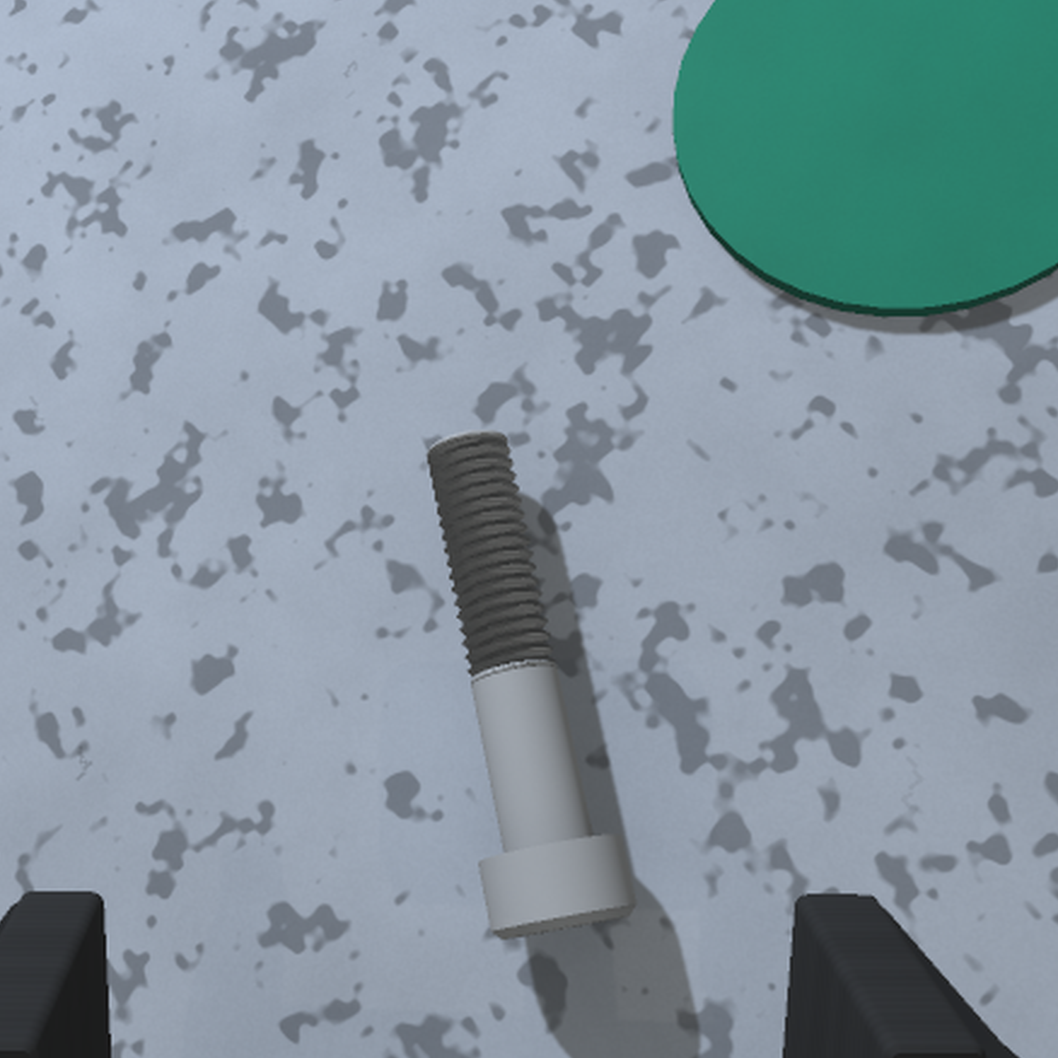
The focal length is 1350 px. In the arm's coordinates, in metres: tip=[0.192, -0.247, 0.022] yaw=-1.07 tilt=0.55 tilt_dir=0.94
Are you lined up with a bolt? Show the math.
Bolt: at (520, 706)
Where the gripper would land: (564, 957)
Error right in the picture ≈ -0.004 m
Error up in the picture ≈ 0.041 m
Picture right, in the arm's axes = (cos(yaw), sin(yaw)) = (cos(-1.07), sin(-1.07)) = (0.480, -0.877)
Picture up, in the arm's axes = (-sin(yaw), cos(yaw)) = (0.877, 0.480)
Move = error right × picture right + error up × picture up = -0.004 × (0.480, -0.877) + 0.041 × (0.877, 0.480) = (0.034, 0.023) m
Target = tip + move = (0.192, -0.247) + (0.034, 0.023) = (0.226, -0.224) m
Length of the move = √(0.034² + 0.023²) = 0.041 m
Lined up (within 0.02 m)? 0.041 ≥ 0.02, so no
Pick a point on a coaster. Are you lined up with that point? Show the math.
Coaster: at (914, 126)
Where the gripper would land: (564, 957)
Error right in the picture ≈ 0.070 m
Error up in the picture ≈ 0.151 m
Picture right, in the arm's axes = (cos(yaw), sin(yaw)) = (cos(-1.07), sin(-1.07)) = (0.480, -0.877)
Picture up, in the arm's axes = (-sin(yaw), cos(yaw)) = (0.877, 0.480)
Move = error right × picture right + error up × picture up = 0.070 × (0.480, -0.877) + 0.151 × (0.877, 0.480) = (0.166, 0.011) m
Target = tip + move = (0.192, -0.247) + (0.166, 0.011) = (0.358, -0.236) m
Length of the move = √(0.166² + 0.011²) = 0.166 m
Lined up (within 0.02 m)? 0.166 ≥ 0.02, so no
